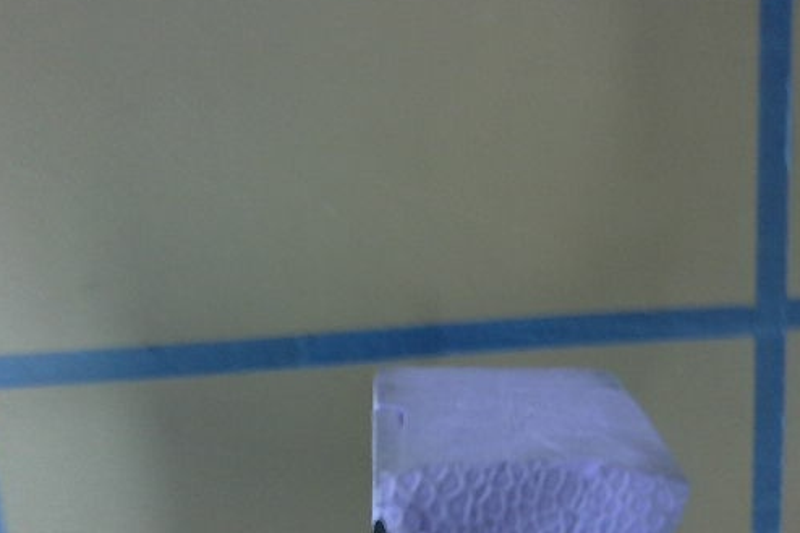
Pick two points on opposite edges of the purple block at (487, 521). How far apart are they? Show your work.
Physical span ≈ 5.3 cm
Edges: (382, 521), (677, 521)
Apparent span = 677 - 382 = 295 px
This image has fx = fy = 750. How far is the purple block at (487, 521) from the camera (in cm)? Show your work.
Distance = focal length * physical span / apparent span = 750 * 5.3 / 295 = 13.5 cm
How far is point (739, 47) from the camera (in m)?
0.215
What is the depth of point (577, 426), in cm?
15.1
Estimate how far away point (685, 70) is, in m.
0.215
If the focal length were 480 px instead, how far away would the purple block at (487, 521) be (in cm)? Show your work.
Distance = focal length * physical span / apparent span = 480 * 5.3 / 295 = 8.6 cm
